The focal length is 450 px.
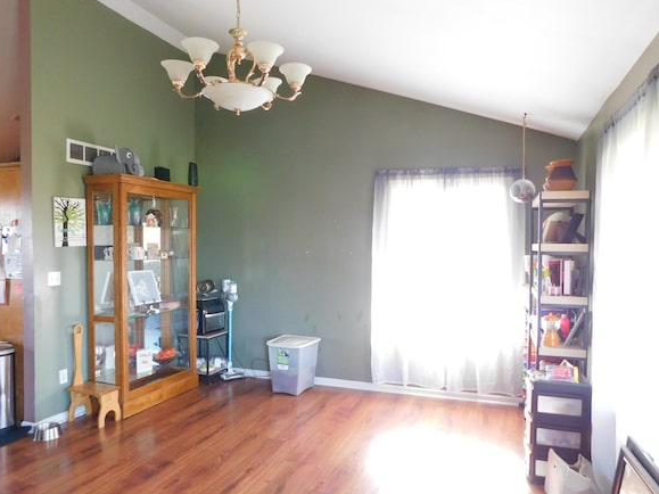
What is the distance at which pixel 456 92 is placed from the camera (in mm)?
3611

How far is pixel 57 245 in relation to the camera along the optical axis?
11.5 feet

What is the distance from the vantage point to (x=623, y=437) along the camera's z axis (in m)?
2.10

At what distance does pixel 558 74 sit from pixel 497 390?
106 inches

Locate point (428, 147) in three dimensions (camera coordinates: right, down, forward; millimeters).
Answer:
(918, -920, 4207)

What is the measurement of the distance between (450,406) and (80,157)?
375cm

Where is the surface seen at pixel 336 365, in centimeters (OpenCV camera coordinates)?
(7, 119, 452)

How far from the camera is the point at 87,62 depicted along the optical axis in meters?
3.75

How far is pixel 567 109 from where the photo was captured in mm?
3072

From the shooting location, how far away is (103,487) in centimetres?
260

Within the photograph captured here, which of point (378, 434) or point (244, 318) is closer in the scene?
point (378, 434)

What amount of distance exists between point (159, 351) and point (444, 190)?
3034 mm

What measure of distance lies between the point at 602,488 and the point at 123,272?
3.55m

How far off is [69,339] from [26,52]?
7.09ft

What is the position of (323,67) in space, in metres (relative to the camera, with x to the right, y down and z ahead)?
(-0.05, -1.62, 4.13)

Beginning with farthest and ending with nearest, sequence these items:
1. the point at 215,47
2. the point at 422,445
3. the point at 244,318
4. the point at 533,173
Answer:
the point at 244,318
the point at 533,173
the point at 422,445
the point at 215,47

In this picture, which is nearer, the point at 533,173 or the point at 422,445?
the point at 422,445

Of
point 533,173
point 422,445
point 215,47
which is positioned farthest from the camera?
point 533,173

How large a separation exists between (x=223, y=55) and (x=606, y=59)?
3.74m

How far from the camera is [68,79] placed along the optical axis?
359 cm

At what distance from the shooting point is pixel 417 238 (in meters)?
4.17

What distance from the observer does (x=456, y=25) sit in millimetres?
2403

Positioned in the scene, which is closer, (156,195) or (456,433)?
(456,433)
